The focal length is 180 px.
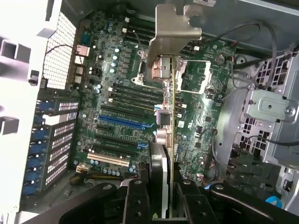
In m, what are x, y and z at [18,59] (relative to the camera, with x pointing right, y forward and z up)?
(-0.248, 0.346, 0.105)

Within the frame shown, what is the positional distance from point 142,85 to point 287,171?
302 mm

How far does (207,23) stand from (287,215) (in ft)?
1.054

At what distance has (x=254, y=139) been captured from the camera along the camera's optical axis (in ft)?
1.166

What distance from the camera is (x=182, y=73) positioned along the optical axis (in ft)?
1.192

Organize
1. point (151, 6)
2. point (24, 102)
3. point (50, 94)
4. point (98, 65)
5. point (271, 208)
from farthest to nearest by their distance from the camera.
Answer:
1. point (98, 65)
2. point (151, 6)
3. point (50, 94)
4. point (24, 102)
5. point (271, 208)

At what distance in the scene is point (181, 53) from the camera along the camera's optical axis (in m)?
0.369

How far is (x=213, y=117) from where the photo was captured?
38.4cm

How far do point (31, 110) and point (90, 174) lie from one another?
0.616 feet

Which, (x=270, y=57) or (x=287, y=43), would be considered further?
(x=270, y=57)

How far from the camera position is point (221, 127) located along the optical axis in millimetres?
402

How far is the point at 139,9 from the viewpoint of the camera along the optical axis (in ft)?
1.093

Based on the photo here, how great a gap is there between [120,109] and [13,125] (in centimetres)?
22.4

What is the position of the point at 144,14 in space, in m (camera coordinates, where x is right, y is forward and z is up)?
(-0.009, 0.348, 0.191)

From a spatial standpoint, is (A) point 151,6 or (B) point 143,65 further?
(B) point 143,65

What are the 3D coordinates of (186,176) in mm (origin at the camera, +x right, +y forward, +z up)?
(80, 389, -133)

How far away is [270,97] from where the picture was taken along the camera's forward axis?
11.99 inches

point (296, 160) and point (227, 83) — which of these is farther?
point (227, 83)

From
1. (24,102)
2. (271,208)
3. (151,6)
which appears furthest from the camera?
(151,6)

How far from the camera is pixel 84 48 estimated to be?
334 millimetres

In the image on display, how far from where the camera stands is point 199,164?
1.281 ft

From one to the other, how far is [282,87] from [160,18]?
1.024 ft

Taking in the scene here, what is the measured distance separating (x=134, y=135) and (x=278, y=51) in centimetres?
32.6
